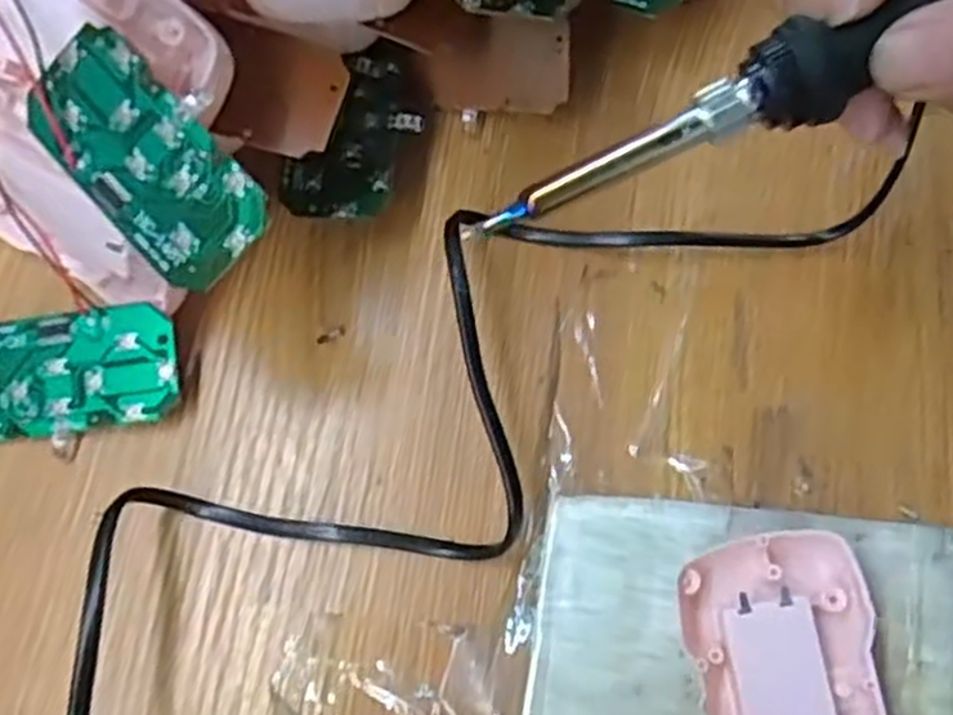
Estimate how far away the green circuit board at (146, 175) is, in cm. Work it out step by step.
Edges: (54, 58), (235, 264)
Actual size ≈ 7.5 cm
Size in pixels = √((235 - 54)² + (264 - 58)²) = 274 px
Focal length ≈ 930 px
Distance from the camera = focal length × actual size / size in pixels = 930 × 7.5 / 274 = 25.5 cm
